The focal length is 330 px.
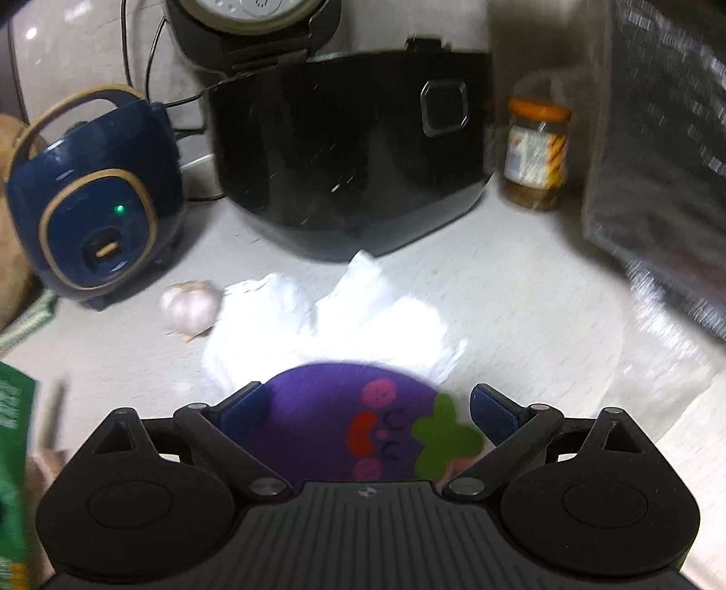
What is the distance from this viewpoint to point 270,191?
0.261 metres

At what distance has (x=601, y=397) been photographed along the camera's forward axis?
0.172 meters

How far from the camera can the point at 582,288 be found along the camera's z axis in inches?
9.67

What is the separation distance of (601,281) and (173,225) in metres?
0.431

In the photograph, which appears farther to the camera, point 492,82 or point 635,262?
point 492,82

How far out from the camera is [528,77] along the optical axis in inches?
13.37

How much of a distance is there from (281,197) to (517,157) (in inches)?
9.64

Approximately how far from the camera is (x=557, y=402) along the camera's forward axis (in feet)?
0.576

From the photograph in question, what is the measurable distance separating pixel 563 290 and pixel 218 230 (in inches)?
15.12

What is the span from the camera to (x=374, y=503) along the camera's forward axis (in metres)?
0.052

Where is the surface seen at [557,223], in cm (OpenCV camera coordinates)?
(20.9, -8.8, 32.3)

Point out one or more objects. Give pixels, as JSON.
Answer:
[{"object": "round purple lid", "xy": [344, 422]}]

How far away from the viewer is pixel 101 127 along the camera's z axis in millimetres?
208

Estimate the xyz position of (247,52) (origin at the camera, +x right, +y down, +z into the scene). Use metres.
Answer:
(-0.174, -0.361, 0.366)

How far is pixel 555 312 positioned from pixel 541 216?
0.157m

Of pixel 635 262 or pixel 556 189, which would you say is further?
pixel 556 189

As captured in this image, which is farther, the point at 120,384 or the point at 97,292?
the point at 97,292

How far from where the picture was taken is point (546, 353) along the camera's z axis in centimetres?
20.4
